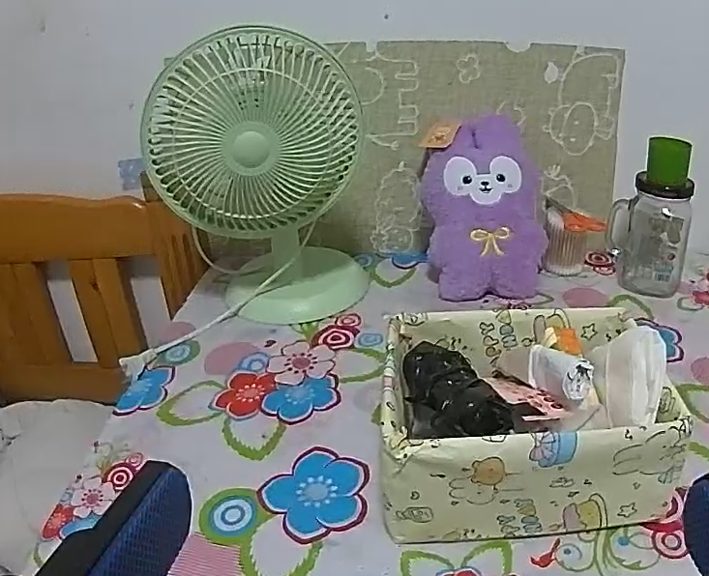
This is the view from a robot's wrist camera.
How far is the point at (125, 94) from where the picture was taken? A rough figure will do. 745 mm
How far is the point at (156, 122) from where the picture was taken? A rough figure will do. 532 mm
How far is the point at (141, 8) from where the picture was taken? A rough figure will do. 691 mm
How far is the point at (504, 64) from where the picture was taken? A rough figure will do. 689 mm
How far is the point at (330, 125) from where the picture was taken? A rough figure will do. 543 mm
